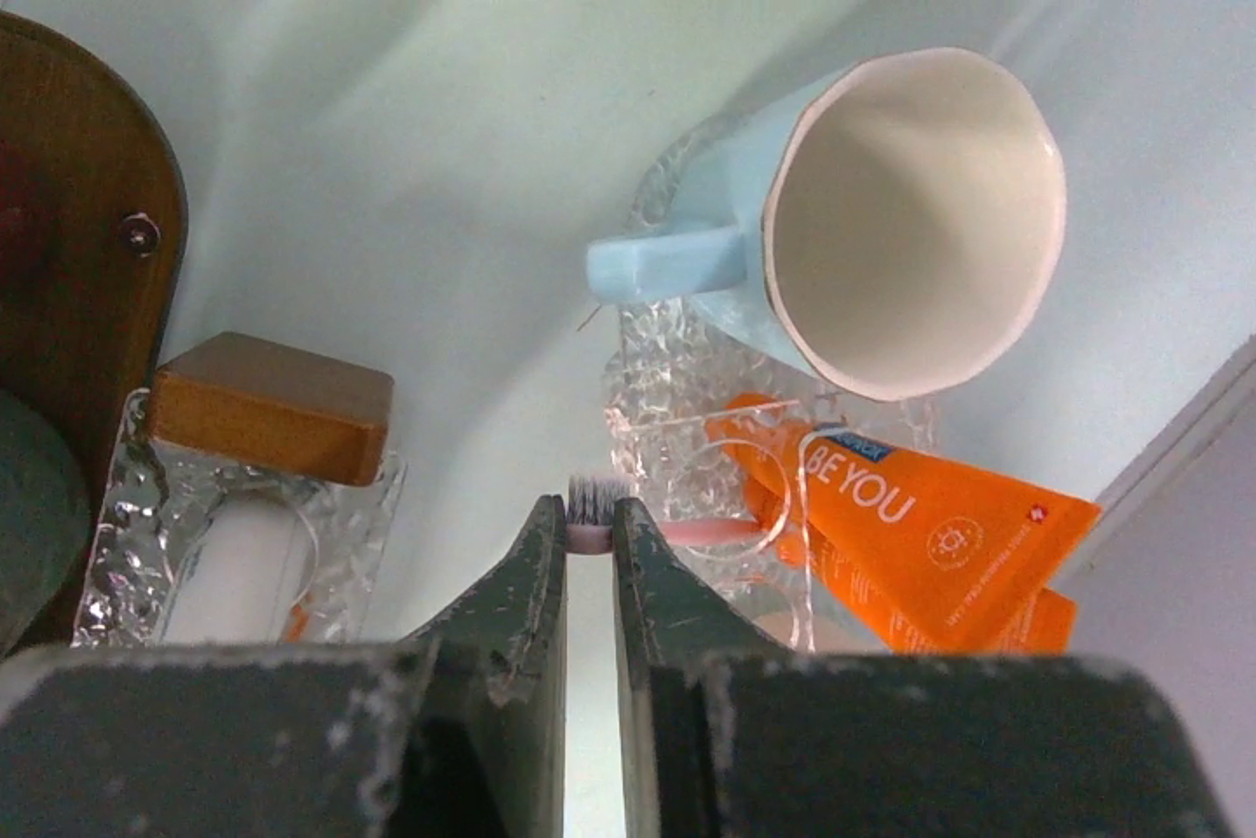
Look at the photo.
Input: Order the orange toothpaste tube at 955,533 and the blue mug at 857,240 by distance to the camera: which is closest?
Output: The orange toothpaste tube, I think.
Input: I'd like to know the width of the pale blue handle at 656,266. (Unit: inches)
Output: My estimate is 0.6 in.
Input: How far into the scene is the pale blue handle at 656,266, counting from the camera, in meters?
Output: About 0.179 m.
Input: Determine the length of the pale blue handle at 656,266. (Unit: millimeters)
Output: I'd guess 38 mm.
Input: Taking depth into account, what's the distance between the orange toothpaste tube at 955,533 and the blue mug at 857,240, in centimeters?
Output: About 10.2 cm apart.
